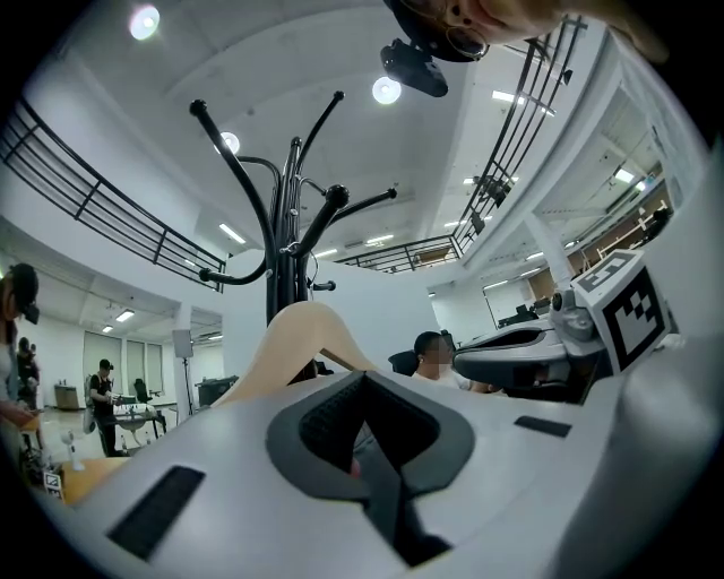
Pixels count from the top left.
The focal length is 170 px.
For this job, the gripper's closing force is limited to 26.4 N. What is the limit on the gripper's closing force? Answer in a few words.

26.4 N

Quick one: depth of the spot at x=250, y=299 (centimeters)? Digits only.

285

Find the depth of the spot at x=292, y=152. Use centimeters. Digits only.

31

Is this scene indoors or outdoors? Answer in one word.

Indoors

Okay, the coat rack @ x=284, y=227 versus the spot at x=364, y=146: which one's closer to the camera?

coat rack @ x=284, y=227

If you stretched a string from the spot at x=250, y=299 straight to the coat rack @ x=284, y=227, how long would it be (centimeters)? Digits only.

329

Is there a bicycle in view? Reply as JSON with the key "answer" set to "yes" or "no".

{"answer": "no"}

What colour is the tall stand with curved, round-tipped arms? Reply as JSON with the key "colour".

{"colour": "black"}

